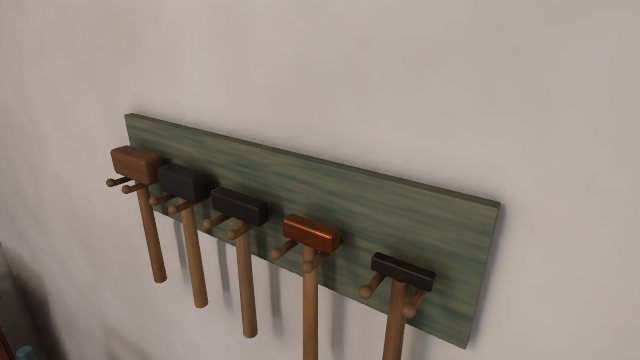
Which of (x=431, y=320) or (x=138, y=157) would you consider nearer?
(x=431, y=320)

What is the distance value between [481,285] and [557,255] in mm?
87

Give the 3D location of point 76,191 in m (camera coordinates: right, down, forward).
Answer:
(-0.681, 0.032, 1.036)

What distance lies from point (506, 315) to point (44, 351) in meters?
2.49

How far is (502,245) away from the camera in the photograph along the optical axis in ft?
1.35

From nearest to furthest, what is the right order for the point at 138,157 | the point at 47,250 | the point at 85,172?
the point at 138,157 → the point at 85,172 → the point at 47,250

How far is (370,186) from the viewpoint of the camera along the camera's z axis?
1.500 feet

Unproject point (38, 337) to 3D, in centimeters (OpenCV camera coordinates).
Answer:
(-151.8, 85.0, 199.6)

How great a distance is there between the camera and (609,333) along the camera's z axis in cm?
38.1

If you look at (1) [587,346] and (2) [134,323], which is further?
(2) [134,323]

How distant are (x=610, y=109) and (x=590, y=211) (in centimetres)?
9.7

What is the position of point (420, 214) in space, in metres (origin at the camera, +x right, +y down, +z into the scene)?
(0.117, 0.040, 0.432)

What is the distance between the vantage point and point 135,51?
669 millimetres

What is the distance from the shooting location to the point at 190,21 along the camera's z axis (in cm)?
56.6

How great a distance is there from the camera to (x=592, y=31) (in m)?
0.31

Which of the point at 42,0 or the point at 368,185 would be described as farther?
the point at 42,0

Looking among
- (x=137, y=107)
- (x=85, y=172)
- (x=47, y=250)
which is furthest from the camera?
(x=47, y=250)

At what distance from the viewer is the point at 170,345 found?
102.9 cm

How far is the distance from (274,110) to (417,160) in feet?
0.72

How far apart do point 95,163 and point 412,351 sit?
0.83 m

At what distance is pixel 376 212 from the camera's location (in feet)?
1.53

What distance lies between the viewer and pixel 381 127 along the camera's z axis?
44.7cm

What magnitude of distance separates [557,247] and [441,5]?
10.73 inches
